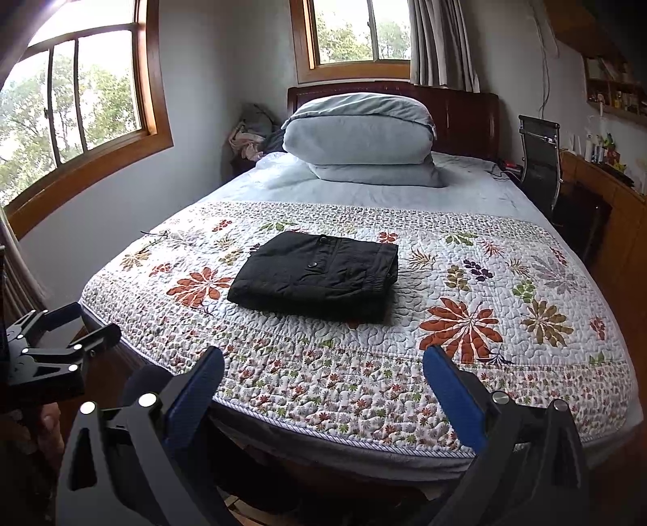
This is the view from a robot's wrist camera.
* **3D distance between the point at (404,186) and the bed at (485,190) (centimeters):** 41.8
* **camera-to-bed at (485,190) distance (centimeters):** 95.8
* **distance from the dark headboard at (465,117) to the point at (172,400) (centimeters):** 219.7
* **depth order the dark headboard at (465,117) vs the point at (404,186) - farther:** dark headboard at (465,117)
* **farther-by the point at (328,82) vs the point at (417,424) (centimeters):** 138.1
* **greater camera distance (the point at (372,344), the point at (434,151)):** point at (434,151)
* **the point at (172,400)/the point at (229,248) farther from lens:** point at (229,248)
